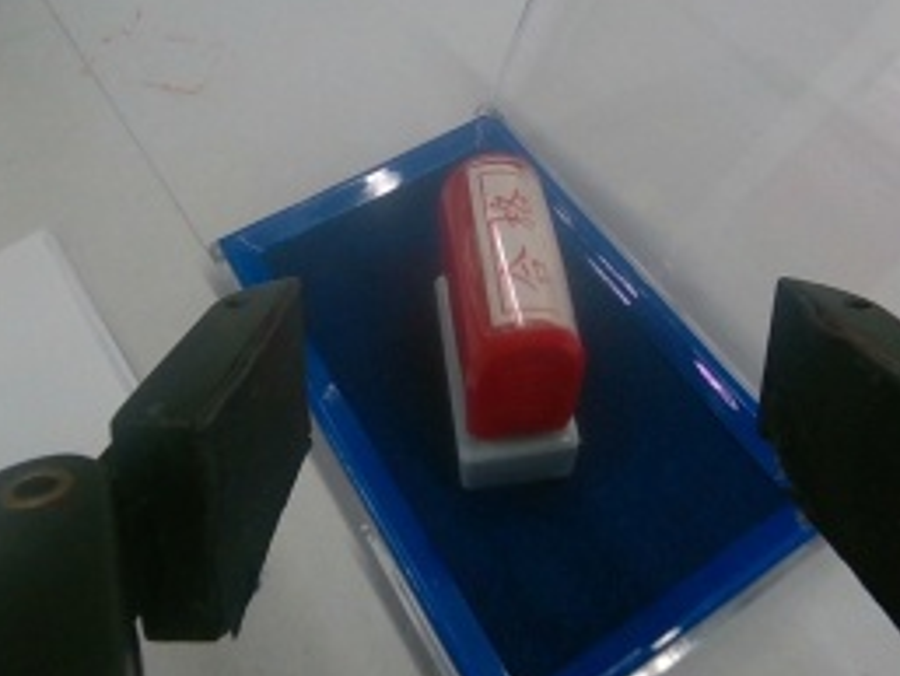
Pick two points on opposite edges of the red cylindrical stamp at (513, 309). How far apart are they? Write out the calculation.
Physical size ≈ 5.3 cm
Edge pixels: (491, 154), (532, 431)
Size in the image = √((532 - 491)² + (431 - 154)²) = 280 px
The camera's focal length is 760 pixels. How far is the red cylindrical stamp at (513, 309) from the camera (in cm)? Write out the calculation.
Distance = focal length × physical size / size in the image = 760 × 5.3 / 280 = 14.4 cm
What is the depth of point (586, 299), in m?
0.180
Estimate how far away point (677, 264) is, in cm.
20.5
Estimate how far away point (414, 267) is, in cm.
18.7
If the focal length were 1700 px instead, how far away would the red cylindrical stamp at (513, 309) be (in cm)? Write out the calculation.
Distance = focal length × physical size / size in the image = 1700 × 5.3 / 280 = 32.2 cm
